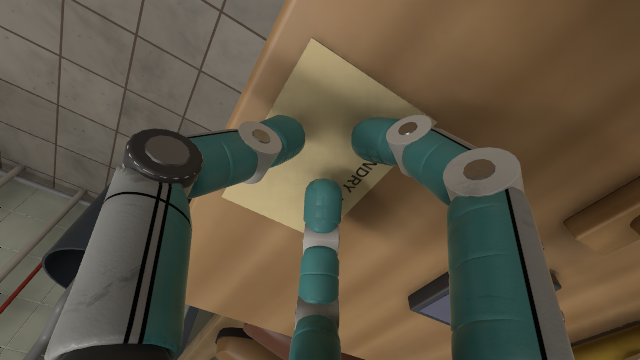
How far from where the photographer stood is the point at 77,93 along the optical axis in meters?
1.05

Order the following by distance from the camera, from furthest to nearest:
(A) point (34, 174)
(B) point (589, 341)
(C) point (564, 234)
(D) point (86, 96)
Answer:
(A) point (34, 174) → (D) point (86, 96) → (B) point (589, 341) → (C) point (564, 234)

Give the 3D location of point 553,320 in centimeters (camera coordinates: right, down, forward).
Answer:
(3.8, 2.3, 4.9)

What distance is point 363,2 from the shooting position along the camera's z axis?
0.358 feet

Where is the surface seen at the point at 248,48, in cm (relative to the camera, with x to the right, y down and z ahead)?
(-22.0, -40.4, 93.0)

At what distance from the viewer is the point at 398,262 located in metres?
0.21

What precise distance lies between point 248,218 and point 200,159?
0.355 ft

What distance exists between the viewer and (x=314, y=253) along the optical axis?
0.13 m

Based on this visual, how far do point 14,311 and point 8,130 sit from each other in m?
0.67

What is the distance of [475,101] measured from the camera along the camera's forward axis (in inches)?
5.16

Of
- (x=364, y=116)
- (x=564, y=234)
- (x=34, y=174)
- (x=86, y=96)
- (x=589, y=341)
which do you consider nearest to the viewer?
(x=364, y=116)

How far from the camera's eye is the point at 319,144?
0.481ft

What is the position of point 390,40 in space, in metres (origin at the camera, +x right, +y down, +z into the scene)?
(0.027, -0.054, 0.117)

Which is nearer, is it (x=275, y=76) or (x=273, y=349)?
(x=275, y=76)

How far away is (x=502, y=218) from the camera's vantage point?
0.06 m

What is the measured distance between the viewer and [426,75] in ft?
0.41

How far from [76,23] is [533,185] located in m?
1.22

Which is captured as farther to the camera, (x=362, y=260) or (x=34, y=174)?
(x=34, y=174)

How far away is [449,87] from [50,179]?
5.597 feet

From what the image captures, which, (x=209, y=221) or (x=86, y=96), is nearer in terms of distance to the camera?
(x=209, y=221)

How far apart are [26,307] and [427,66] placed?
151.2 cm

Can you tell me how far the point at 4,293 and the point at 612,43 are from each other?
1602 mm

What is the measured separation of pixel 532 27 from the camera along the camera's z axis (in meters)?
0.11
